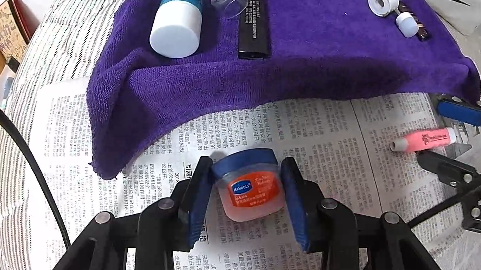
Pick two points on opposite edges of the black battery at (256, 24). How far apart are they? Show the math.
Physical span ≈ 2.4 cm
Edges: (238, 24), (269, 24)
Apparent span = 269 − 238 = 31 px
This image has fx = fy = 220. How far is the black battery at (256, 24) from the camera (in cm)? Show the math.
Distance = focal length × physical span / apparent span = 220 × 2.4 / 31 = 17.0 cm
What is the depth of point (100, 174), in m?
0.098
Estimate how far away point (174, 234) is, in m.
0.065
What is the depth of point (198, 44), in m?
0.143
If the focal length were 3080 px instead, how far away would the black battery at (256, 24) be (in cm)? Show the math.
Distance = focal length × physical span / apparent span = 3080 × 2.4 / 31 = 238.5 cm
